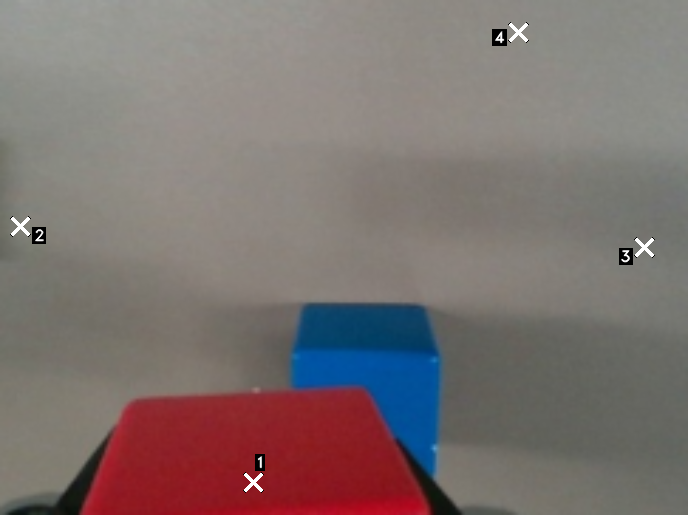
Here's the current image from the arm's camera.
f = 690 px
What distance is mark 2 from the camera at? 0.275 m.
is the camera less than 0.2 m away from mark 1 Yes.
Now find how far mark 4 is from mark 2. 0.210 m.
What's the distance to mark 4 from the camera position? 0.248 m.
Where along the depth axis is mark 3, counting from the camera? 0.269 m.
